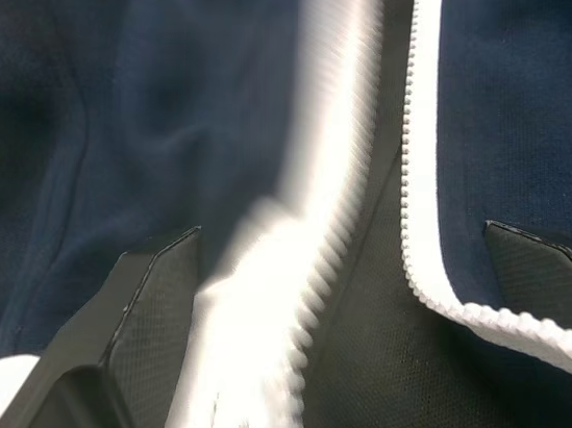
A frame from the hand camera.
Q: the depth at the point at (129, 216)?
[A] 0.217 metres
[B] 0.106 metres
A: [B] 0.106 metres
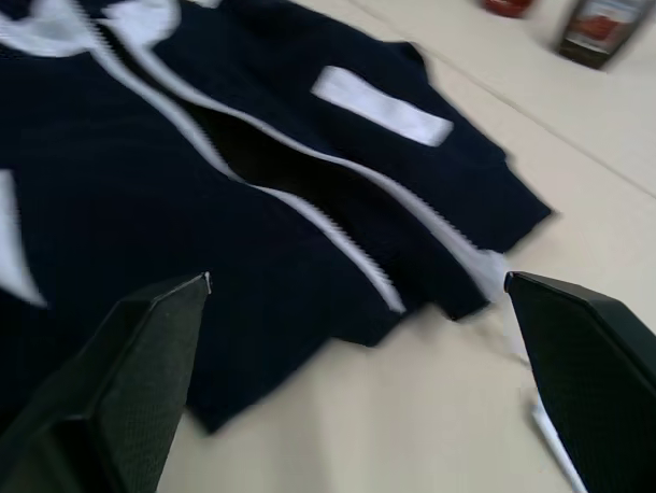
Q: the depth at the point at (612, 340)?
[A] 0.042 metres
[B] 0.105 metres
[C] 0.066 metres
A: [C] 0.066 metres
